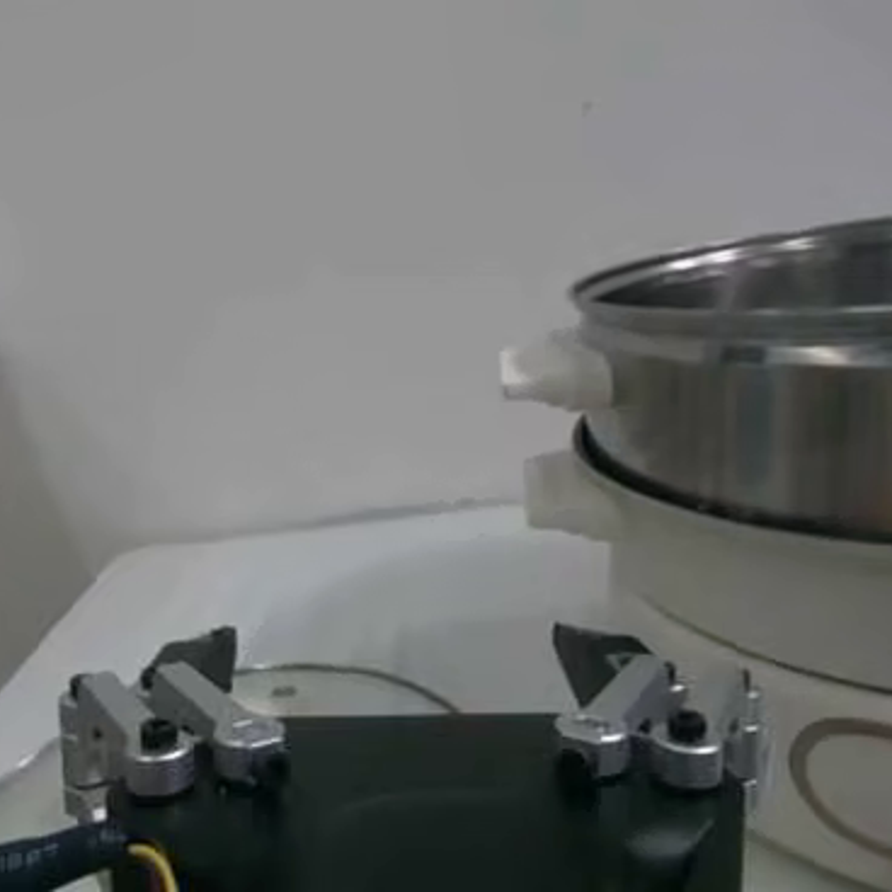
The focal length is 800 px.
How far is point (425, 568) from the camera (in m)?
0.61
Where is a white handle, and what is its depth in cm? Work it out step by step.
Pixel: (556, 372)
Edge pixels: (500, 370), (609, 370)
Size in pixels = 609 − 500 = 109 px
Actual size ≈ 4.6 cm
Depth = focal length × actual size ÷ size in pixels = 800 × 4.6 ÷ 109 = 33.8 cm
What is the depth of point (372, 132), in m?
0.64
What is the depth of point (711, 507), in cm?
27.5
